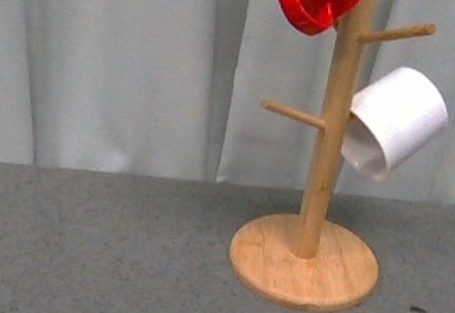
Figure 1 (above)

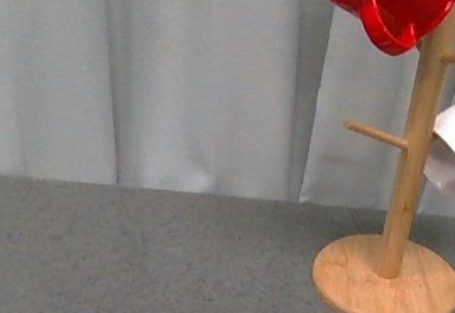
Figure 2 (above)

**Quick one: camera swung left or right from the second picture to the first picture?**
right

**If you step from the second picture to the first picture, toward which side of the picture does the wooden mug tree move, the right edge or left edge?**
left edge

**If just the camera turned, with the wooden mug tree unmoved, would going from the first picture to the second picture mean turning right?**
no

